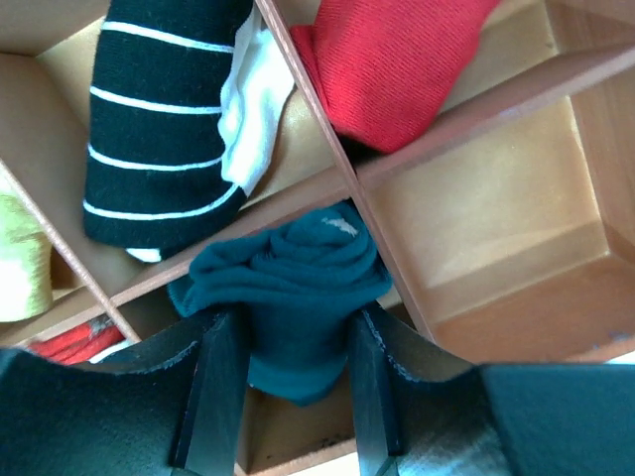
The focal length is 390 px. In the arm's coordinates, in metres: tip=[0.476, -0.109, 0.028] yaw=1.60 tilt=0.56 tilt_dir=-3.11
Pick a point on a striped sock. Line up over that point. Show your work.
Striped sock: pixel (162, 188)
Spot straight below the gripper: (300, 286)
Gap right in the image ≈ -0.039 m
Gap up in the image ≈ 0.043 m
Image right, in the arm's axes = (cos(yaw), sin(yaw)) = (cos(1.60), sin(1.60)) = (-0.029, 1.000)
Image up, in the arm's axes = (-sin(yaw), cos(yaw)) = (-1.000, -0.029)
Move = gap right × image right + gap up × image up = -0.039 × (-0.029, 1.000) + 0.043 × (-1.000, -0.029) = (-0.042, -0.040) m
New position = tip + move = (0.476, -0.109) + (-0.042, -0.040) = (0.434, -0.149) m
Length of the move = √((-0.042)² + (-0.040)²) = 0.058 m
Already lined up (within 0.02 m)? 0.058 ≥ 0.02, so no
